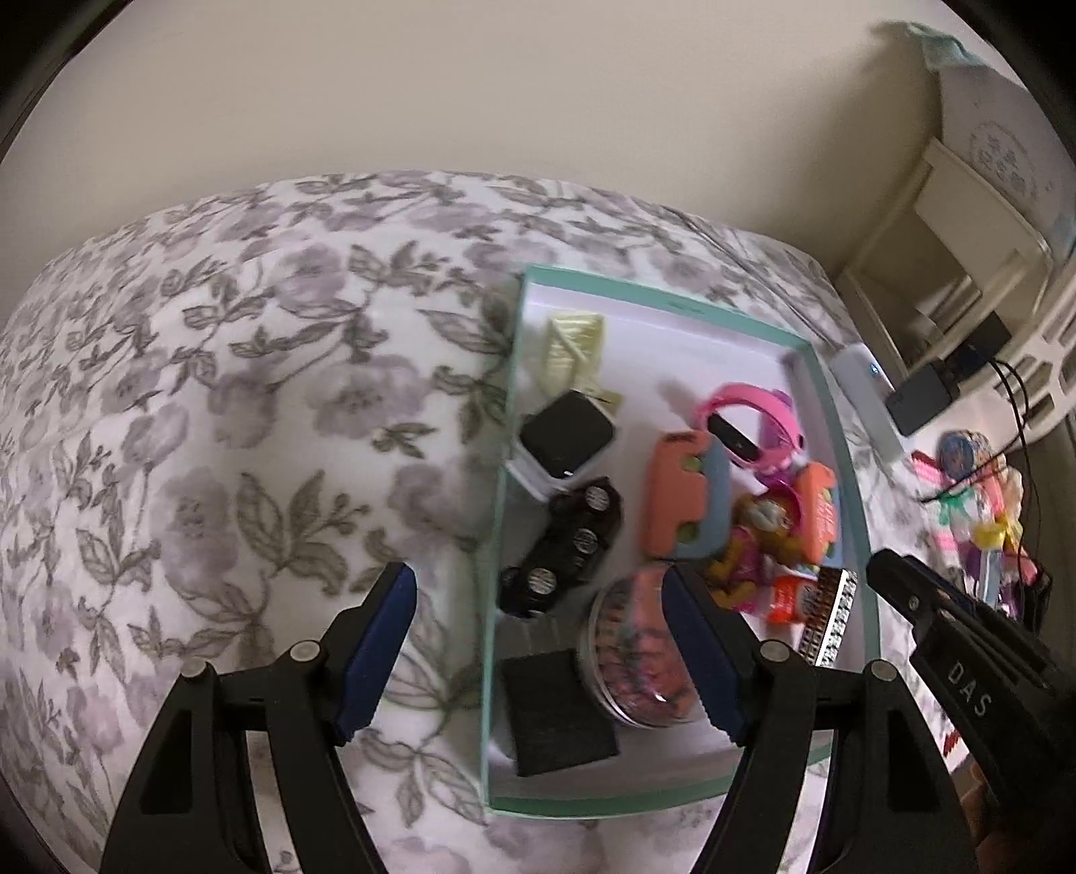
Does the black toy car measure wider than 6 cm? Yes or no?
no
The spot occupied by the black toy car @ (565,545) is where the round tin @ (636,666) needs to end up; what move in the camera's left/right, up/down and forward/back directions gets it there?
2 cm to the left, then 4 cm up, then 3 cm forward
